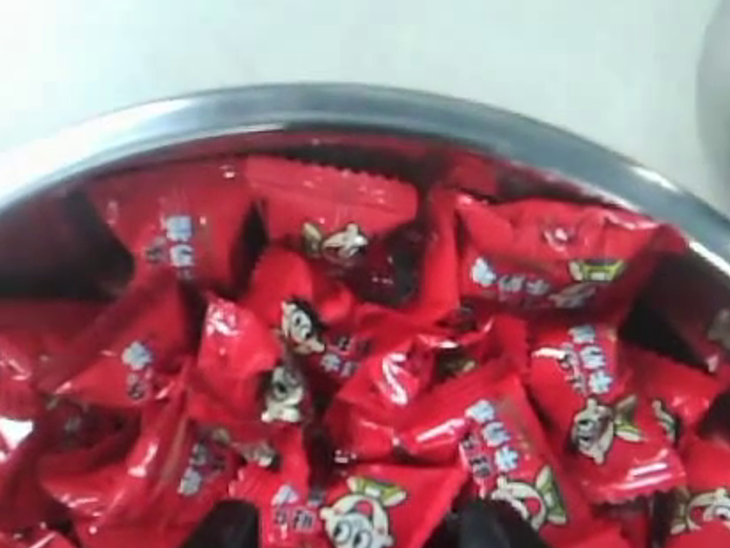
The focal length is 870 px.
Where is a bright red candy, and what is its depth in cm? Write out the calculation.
Location: (178, 215)
Opposite edges: (110, 226), (243, 226)
Apparent size = 243 - 110 = 133 px
True size ≈ 2.4 cm
Depth = focal length · true size / apparent size = 870 · 2.4 / 133 = 15.7 cm
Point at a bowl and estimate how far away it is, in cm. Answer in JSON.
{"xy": [11, 231], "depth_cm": 15.4}
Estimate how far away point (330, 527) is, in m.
0.15
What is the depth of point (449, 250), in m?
0.16
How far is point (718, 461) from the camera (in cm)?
17.2
